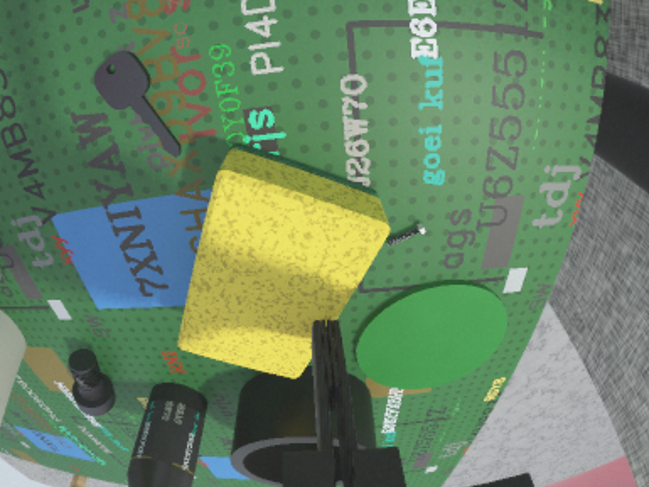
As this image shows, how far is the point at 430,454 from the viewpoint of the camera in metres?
0.303

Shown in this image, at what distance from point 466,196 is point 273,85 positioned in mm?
91

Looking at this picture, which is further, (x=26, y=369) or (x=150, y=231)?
(x=26, y=369)

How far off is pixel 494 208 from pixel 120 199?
0.167 metres

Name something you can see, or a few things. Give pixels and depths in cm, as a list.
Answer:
- sponge (277, 260): 12.9 cm
- bolt (407, 235): 15.7 cm
- bottle (167, 445): 18.3 cm
- coaster (432, 334): 19.4 cm

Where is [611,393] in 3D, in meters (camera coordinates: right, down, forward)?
(0.466, 0.225, 0.428)

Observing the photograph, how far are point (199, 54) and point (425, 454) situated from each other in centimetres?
35.6

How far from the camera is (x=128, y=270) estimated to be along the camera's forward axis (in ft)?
0.542

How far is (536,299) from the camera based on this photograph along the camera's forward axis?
7.45 inches

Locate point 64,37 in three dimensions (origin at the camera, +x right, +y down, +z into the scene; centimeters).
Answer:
(-9.7, -8.2, 10.1)

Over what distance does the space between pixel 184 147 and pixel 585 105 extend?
6.77 inches

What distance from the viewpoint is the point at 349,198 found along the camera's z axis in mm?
129

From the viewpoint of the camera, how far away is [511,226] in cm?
16.1

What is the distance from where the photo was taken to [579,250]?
0.540 m

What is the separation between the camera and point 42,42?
10.0 centimetres

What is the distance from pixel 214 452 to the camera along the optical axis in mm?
287

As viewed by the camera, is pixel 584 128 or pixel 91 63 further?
pixel 584 128

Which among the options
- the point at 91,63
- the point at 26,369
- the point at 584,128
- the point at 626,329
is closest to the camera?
the point at 91,63
